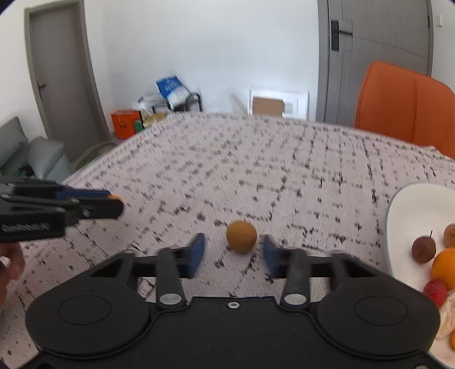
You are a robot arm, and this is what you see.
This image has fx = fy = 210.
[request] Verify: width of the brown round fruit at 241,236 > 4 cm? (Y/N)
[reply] N.
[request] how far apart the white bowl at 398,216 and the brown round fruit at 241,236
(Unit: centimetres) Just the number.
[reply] 13.8
